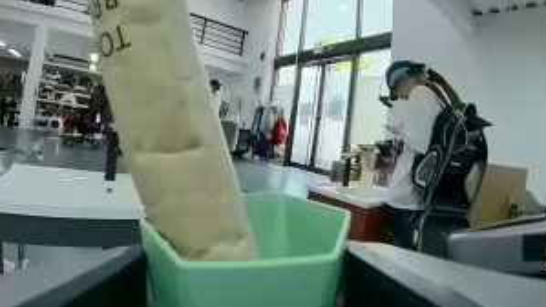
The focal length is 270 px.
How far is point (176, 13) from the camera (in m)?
0.093
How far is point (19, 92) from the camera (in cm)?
476.4
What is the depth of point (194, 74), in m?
0.095
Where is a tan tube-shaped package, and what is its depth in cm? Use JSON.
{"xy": [178, 156], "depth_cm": 9.0}
